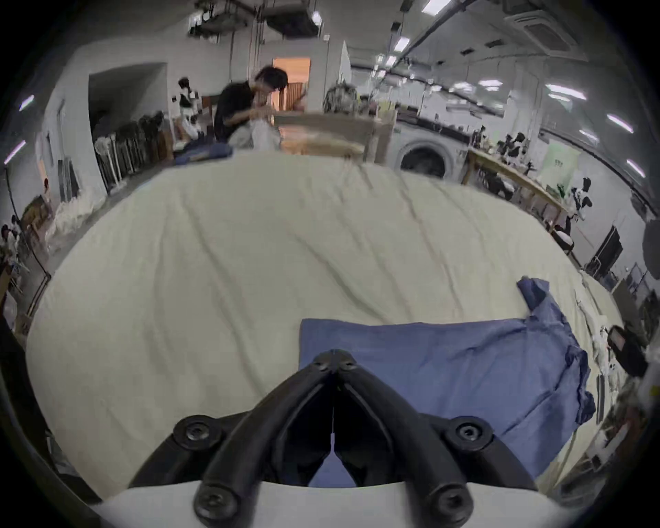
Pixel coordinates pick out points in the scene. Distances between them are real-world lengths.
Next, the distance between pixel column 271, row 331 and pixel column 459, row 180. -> Best guess: 165.3 cm.
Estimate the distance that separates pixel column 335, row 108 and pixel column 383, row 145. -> I'd say 46.2 cm.
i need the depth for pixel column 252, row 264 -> Close to 27.3 cm.
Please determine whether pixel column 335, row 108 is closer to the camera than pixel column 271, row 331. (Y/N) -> N.
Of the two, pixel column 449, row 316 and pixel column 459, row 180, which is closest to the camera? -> That would be pixel column 449, row 316.
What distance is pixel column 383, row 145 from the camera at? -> Depth: 119.1 cm.
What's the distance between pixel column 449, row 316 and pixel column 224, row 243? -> I'd say 37.4 cm.
